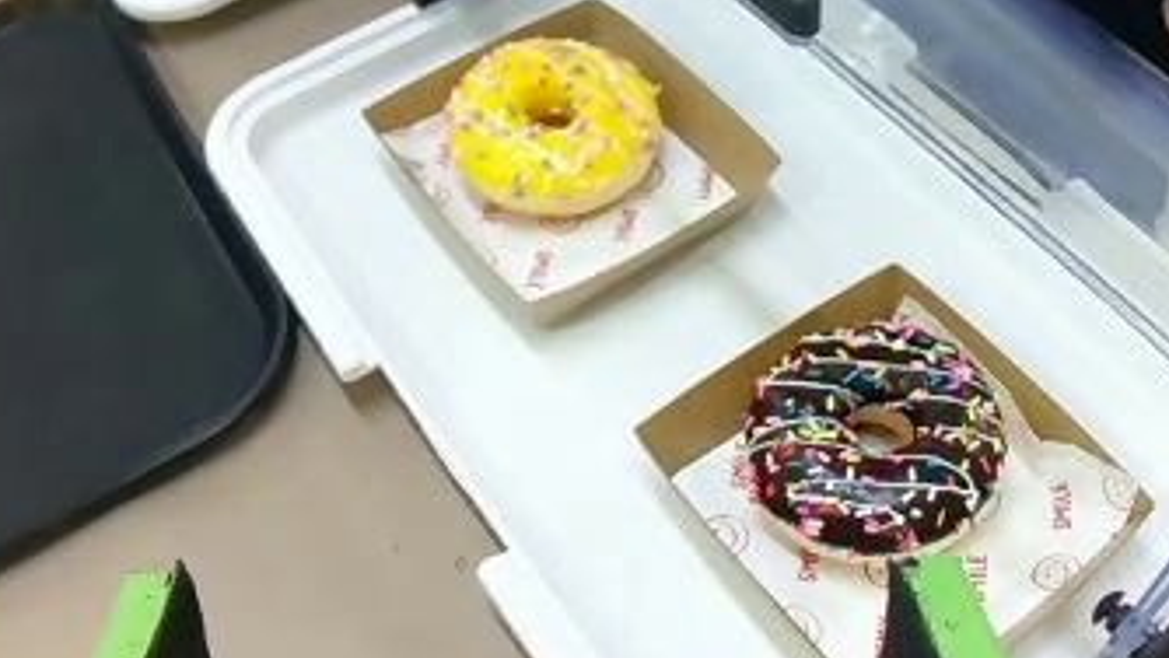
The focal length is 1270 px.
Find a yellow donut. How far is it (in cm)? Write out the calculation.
Position in the image: (558, 120)
Endpoints: (449, 127), (659, 127)
Apparent size = 659 - 449 = 210 px
Real size ≈ 9.1 cm
Distance from the camera = focal length × real size / apparent size = 1270 × 9.1 / 210 = 55.0 cm
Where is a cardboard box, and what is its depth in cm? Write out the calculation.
Position in the image: (610, 250)
Endpoints: (442, 225), (698, 81)
Apparent size = √((698 - 442)² + (225 - 81)²) = 294 px
Real size ≈ 13.1 cm
Distance from the camera = focal length × real size / apparent size = 1270 × 13.1 / 294 = 56.6 cm
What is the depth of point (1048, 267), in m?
0.518
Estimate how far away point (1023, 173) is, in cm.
32.8
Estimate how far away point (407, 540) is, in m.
0.456
